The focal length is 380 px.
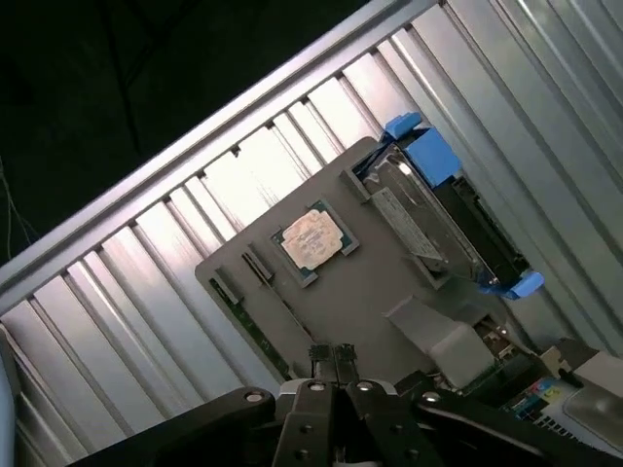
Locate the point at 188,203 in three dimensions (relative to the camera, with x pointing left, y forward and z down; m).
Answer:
(0.114, 0.358, -0.032)

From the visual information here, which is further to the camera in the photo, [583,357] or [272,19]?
[272,19]

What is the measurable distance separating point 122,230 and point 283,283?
160 millimetres

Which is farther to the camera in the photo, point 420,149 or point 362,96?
point 362,96

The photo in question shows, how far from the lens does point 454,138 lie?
0.36 metres

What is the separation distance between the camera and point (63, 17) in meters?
1.14

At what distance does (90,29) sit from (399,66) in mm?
1177

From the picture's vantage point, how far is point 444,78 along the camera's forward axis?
359 mm

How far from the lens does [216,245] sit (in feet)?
1.17

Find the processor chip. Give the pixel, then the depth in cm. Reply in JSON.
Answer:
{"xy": [311, 238], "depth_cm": 33.7}

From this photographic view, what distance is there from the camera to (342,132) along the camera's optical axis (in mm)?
356

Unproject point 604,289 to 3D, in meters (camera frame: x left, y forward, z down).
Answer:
(-0.280, 0.360, 0.049)

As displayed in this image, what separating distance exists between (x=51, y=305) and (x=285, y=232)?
0.764ft

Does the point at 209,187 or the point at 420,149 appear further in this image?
the point at 209,187

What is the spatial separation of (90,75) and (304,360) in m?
1.19

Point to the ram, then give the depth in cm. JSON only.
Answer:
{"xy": [252, 326], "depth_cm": 33.9}

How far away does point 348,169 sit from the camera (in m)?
0.31

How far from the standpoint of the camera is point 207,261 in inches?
13.85

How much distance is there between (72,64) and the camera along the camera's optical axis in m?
1.14
